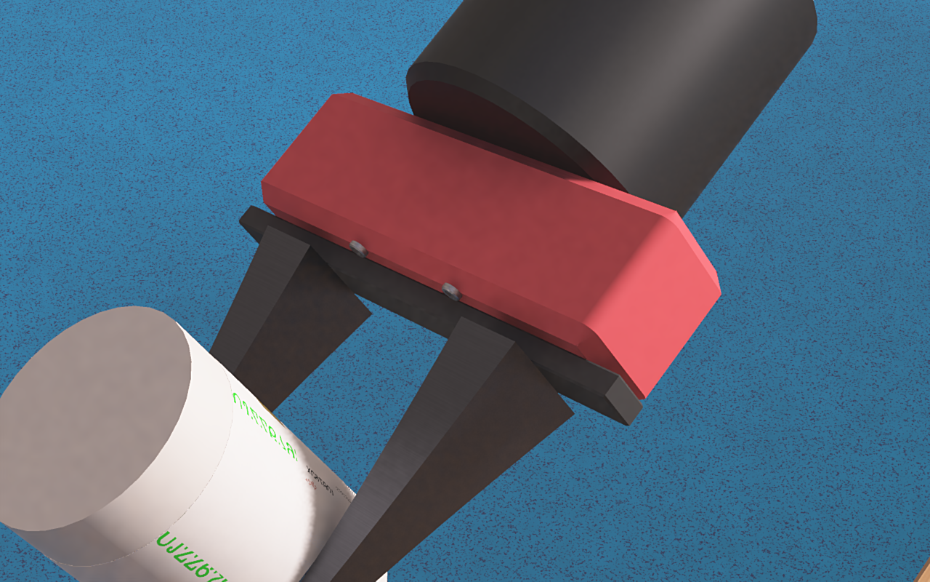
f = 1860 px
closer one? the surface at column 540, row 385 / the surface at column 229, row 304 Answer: surface at column 540, row 385
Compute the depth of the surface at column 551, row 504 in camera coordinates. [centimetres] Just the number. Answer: 218
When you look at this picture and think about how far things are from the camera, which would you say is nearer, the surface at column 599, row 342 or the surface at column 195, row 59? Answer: surface at column 599, row 342
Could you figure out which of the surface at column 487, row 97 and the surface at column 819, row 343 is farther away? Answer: surface at column 819, row 343
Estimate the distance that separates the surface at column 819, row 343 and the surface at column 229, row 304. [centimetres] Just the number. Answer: 78
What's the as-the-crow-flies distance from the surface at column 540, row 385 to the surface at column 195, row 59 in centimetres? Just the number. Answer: 263
